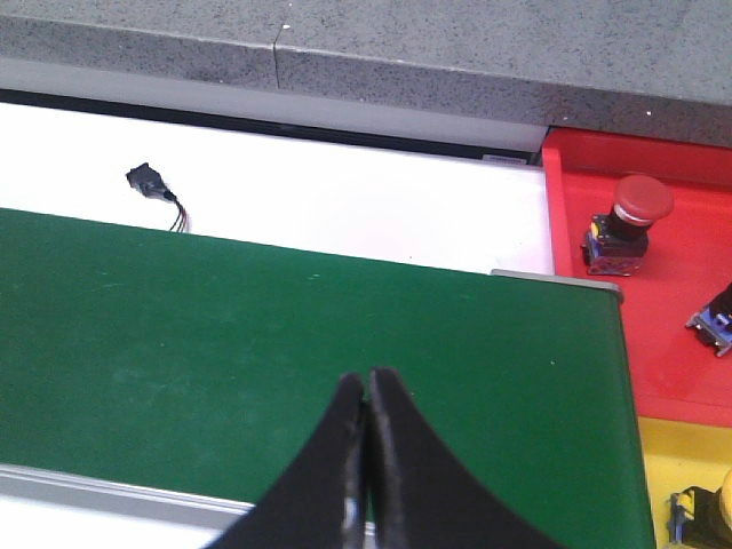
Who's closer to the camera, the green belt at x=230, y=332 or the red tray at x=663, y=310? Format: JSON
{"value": "green belt"}
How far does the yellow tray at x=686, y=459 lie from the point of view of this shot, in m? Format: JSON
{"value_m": 0.332}
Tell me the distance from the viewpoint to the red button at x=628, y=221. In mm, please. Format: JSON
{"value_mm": 369}
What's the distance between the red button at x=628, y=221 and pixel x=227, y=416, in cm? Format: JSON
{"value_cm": 27.7}
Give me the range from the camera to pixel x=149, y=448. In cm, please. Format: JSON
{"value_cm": 26.9}
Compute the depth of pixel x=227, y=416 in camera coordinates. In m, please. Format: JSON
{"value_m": 0.279}
